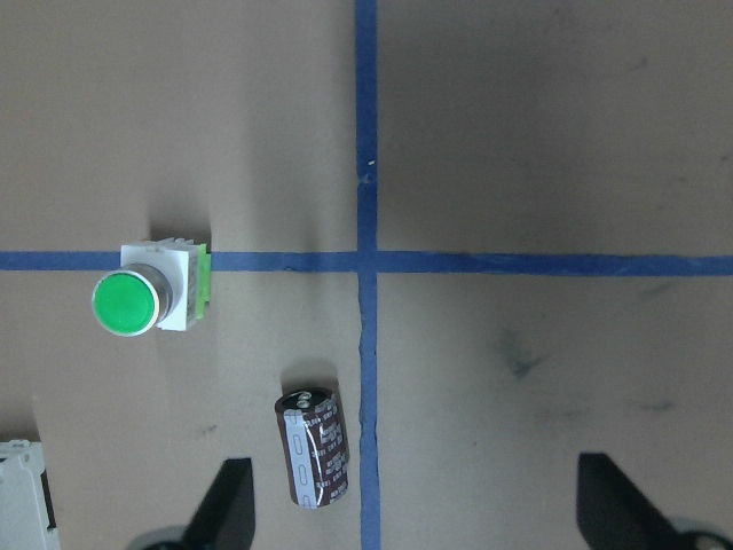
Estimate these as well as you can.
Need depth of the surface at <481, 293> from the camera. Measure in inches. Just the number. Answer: 10.5
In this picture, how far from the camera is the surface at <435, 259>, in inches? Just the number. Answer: 10.4
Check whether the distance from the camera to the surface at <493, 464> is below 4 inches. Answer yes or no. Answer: No
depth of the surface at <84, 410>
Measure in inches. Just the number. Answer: 11.2
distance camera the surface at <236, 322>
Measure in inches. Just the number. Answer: 10.7
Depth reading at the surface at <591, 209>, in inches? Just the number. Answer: 10.2
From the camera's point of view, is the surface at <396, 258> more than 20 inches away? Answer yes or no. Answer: No
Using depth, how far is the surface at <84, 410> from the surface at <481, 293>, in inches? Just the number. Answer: 8.6
